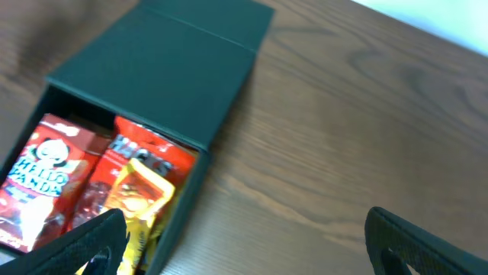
Q: Going 8 centimeters along the direction the fingers point: short of the red pack at (41, 188) still? (Y/N)
A: Y.
Q: Compute the lateral displacement of the red pack at (41, 188) from the center of the fingertips.
A: 21 centimeters to the left.
